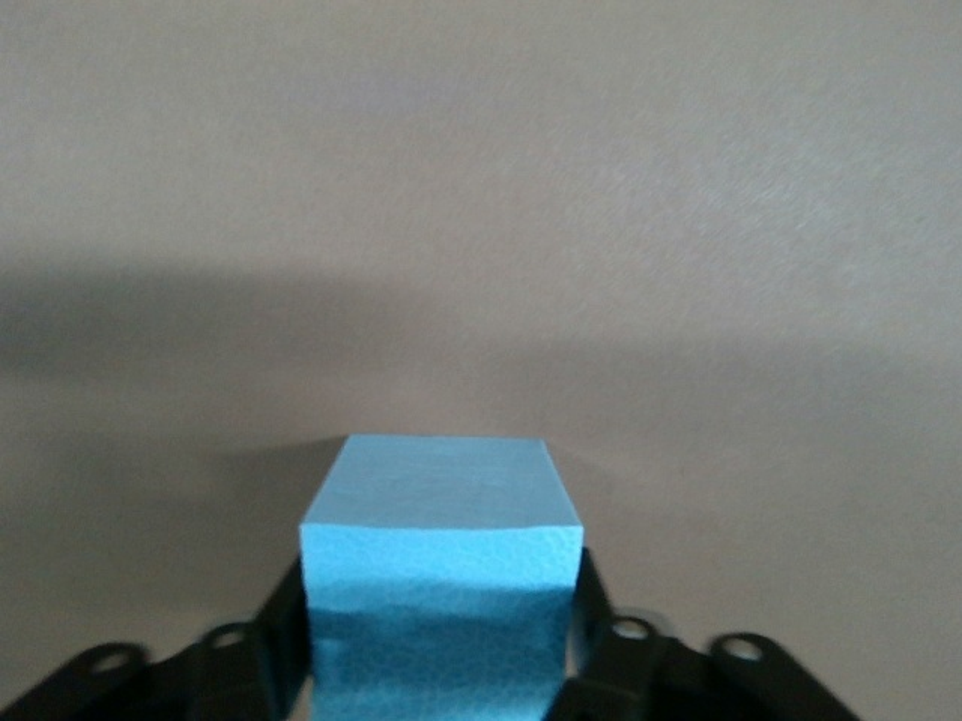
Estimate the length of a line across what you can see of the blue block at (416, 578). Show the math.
Actual size ≈ 5.7 cm
Endpoints: (304, 578), (576, 578)
Size in pixels = 576 - 304 = 272 px
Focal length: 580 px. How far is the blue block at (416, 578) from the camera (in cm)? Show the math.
Depth = focal length * actual size / size in pixels = 580 * 5.7 / 272 = 12.2 cm
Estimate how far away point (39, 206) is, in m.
0.16
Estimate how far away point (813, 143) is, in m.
0.17
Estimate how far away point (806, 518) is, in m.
0.19
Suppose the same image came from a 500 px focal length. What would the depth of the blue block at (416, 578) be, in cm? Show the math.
Depth = focal length * actual size / size in pixels = 500 * 5.7 / 272 = 10.5 cm
